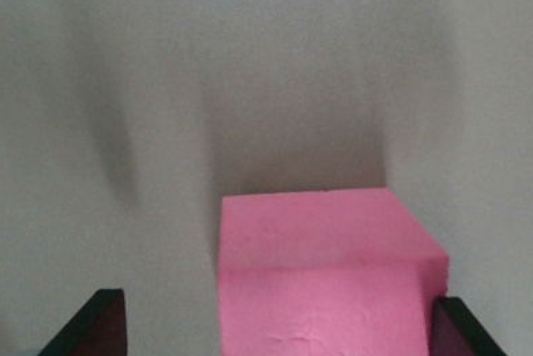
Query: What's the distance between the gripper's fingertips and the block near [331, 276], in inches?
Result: 1.6 inches
